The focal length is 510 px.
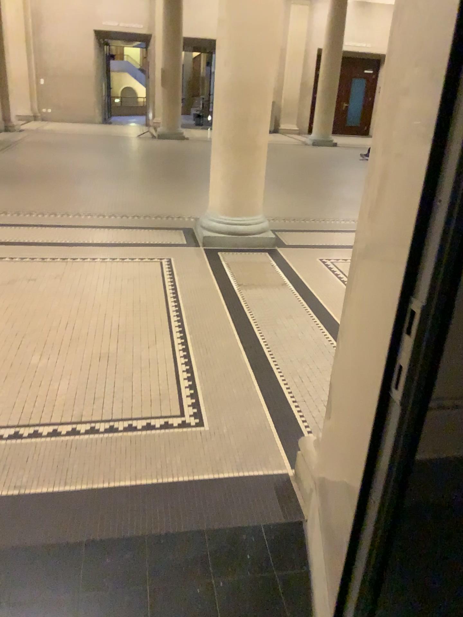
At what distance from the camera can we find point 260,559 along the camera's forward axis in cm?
166

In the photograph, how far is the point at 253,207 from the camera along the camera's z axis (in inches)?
194

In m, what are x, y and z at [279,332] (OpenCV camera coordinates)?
(0.31, 0.20, 3.25)

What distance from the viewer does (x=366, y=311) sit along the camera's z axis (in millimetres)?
1168

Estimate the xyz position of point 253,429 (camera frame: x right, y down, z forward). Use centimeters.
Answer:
(10, 57, 230)

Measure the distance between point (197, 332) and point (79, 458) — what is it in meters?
1.27

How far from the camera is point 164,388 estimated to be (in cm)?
258

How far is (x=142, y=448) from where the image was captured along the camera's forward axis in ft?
7.00

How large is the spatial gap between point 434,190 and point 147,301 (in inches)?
117

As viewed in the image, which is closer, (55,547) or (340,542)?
(340,542)

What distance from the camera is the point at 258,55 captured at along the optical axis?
4.40 m

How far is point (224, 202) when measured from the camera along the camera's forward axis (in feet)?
15.9

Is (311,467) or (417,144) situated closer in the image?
(417,144)

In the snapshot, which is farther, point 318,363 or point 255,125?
point 255,125

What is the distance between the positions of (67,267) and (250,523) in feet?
9.60

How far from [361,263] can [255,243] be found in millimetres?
3762

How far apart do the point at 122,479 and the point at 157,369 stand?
854 millimetres

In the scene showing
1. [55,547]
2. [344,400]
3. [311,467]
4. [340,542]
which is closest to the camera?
[340,542]

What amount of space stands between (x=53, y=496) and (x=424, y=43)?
1.79 m

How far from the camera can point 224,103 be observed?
4523 mm

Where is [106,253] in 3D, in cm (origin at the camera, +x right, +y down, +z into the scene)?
(-110, -43, 454)

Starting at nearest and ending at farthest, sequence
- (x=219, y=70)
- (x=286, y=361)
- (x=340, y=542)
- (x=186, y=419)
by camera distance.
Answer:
(x=340, y=542)
(x=186, y=419)
(x=286, y=361)
(x=219, y=70)

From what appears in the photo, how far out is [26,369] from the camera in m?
2.66
